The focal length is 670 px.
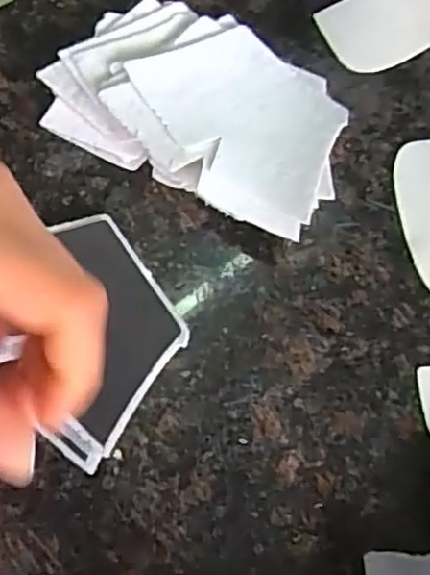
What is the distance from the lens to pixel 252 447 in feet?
1.004

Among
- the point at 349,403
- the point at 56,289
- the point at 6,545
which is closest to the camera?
the point at 56,289

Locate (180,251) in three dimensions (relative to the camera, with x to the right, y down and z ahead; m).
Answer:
(-0.016, -0.017, 0.320)

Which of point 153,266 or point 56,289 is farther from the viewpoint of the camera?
point 153,266

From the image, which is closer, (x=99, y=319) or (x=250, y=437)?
(x=99, y=319)

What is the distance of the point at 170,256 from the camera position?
319 millimetres

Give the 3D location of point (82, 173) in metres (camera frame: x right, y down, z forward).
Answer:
(-0.064, -0.055, 0.322)

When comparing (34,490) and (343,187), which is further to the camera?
(343,187)

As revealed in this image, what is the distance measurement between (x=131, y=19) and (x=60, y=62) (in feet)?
0.131

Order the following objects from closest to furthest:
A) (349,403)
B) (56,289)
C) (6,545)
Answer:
1. (56,289)
2. (6,545)
3. (349,403)

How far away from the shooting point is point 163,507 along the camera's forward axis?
11.67 inches

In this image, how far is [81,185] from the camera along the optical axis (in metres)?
0.322

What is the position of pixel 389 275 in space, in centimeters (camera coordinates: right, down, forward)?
(8.5, -0.6, 33.2)

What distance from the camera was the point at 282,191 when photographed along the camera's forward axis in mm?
301

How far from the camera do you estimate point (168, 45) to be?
31.5 centimetres

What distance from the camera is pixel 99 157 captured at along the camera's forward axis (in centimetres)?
32.4

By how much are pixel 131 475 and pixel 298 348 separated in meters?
0.094

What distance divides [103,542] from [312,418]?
0.344 feet

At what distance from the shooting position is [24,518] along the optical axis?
28.9 cm

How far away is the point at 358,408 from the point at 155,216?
130 mm

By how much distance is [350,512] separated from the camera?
0.305m

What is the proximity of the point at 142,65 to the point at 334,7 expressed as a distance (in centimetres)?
11.6

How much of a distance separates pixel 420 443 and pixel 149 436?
0.405ft
